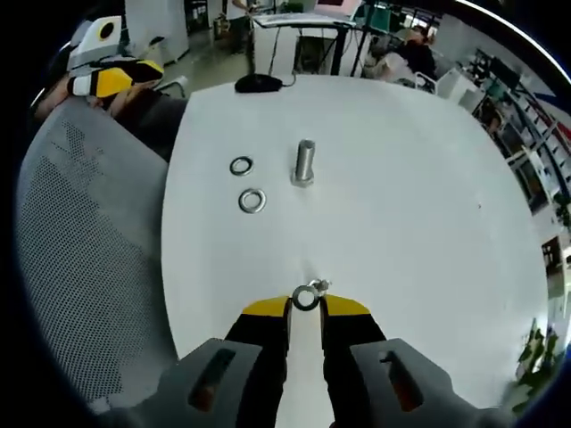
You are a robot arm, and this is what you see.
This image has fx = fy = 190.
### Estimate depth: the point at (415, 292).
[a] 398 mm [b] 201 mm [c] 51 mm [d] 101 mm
b

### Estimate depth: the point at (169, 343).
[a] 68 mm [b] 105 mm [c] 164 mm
c

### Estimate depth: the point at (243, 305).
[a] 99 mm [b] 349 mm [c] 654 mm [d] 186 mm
d

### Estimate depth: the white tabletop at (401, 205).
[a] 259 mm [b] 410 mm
a

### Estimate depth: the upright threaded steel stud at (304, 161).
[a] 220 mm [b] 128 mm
a

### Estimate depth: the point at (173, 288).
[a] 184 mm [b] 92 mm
a

